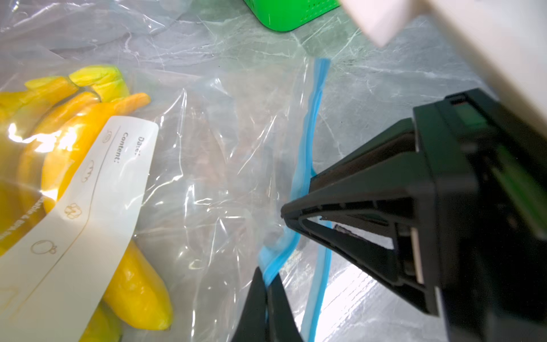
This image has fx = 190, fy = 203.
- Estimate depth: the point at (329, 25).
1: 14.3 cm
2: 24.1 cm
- 2: 24.1 cm
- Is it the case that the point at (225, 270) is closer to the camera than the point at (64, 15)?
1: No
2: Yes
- 2: Yes
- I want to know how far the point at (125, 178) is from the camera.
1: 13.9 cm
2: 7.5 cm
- 1: 13.9 cm
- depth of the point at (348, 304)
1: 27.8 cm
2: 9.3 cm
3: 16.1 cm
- 3: 16.1 cm
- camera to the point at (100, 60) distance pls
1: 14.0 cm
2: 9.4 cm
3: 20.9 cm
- 3: 20.9 cm
